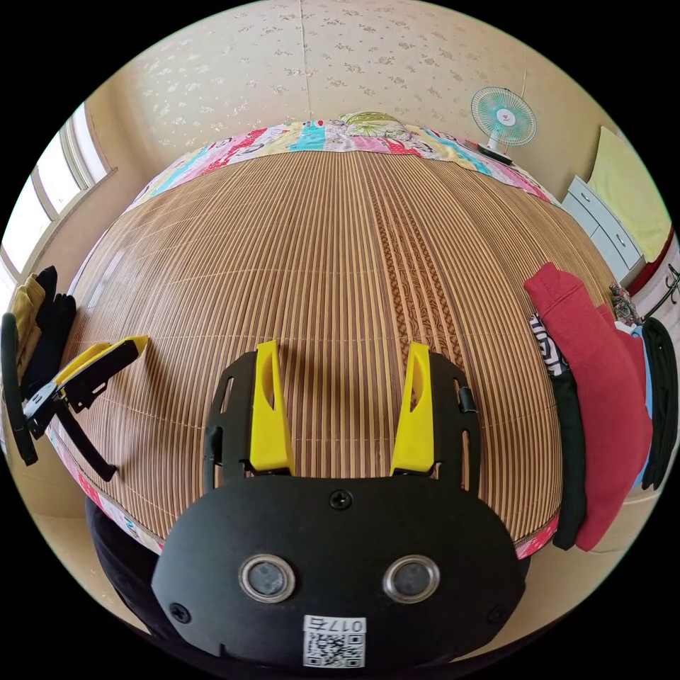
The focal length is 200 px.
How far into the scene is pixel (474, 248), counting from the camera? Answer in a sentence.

Pixel (474, 248) appears at a camera distance of 21.5 cm.

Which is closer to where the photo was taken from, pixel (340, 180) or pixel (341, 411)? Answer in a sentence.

Pixel (340, 180) and pixel (341, 411) differ in depth, and the closer of them is pixel (341, 411).

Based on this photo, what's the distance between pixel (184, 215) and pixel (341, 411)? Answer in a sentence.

The distance of pixel (184, 215) from pixel (341, 411) is about 48.8 cm.

